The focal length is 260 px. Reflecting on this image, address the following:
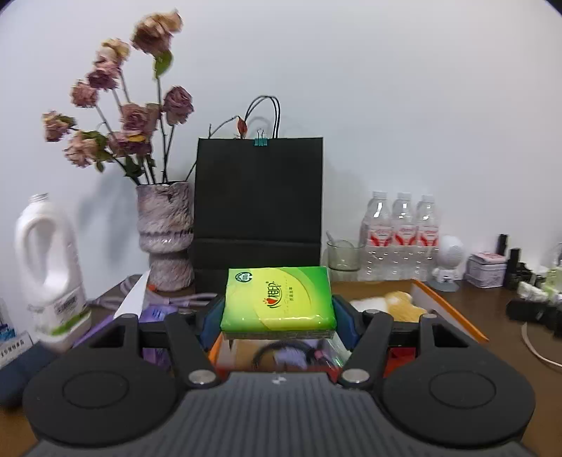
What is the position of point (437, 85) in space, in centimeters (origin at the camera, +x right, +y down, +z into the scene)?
(41.0, -39.3, 51.2)

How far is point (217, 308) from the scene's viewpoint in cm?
12.7

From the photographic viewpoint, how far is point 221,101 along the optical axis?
560mm

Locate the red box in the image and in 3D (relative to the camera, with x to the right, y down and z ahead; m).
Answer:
(446, 309), at (0.253, 0.113, 0.330)

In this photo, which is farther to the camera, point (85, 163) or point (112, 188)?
point (112, 188)

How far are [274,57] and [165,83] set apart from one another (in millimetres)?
288

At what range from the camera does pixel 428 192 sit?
574mm

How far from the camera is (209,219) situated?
0.498m

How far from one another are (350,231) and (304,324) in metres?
0.507

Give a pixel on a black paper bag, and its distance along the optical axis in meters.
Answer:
(258, 207), 0.496 meters

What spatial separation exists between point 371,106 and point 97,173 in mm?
766

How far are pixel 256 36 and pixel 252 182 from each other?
1.316ft

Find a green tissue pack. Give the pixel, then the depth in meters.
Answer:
[278, 297], 0.141 meters

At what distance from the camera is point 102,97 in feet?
1.832

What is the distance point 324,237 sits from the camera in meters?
0.611

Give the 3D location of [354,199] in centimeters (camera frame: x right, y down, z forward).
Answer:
(17.3, -8.5, 59.1)

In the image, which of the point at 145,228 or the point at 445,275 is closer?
the point at 145,228

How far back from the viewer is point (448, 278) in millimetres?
555

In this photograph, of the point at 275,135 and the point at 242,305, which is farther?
the point at 275,135

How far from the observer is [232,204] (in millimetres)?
496

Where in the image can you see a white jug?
(47, 271)
